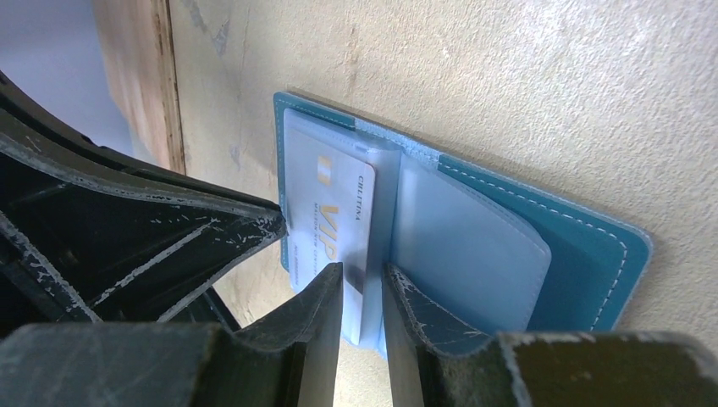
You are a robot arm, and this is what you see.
Please determine whether the spot at (404,136) is closer to the camera than the spot at (137,122). (Y/N) Y
Of the two, the spot at (113,20) and the spot at (163,187), which is closest to the camera? The spot at (163,187)
Tell me if the spot at (46,41) is nearer to the camera than 100 cm. (Y/N) Y
Measured from the camera, is the spot at (294,281) farther than the spot at (334,21)? (Y/N) Y
